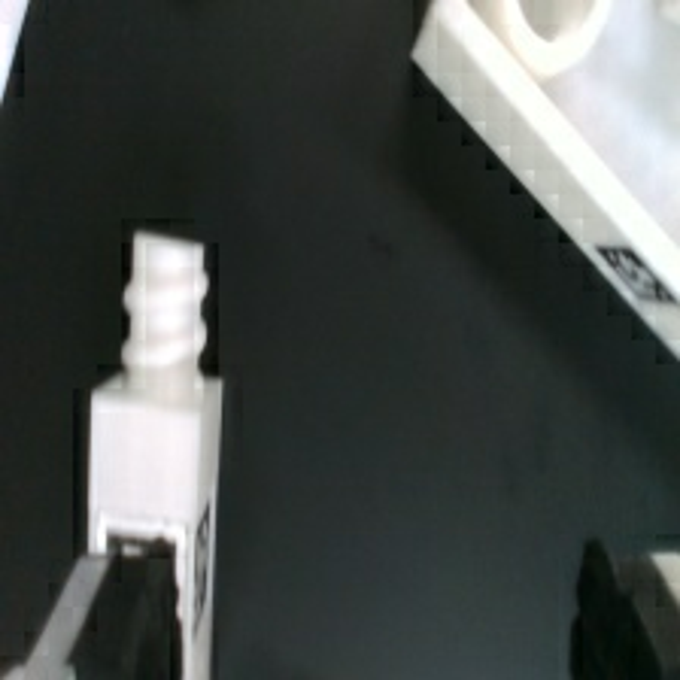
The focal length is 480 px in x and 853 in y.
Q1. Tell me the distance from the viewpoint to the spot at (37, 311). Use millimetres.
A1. 162 mm

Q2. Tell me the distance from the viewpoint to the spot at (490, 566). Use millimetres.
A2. 175 mm

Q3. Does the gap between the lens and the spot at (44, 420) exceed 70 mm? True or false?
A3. true

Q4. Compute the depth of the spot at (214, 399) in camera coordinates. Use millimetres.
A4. 154 mm

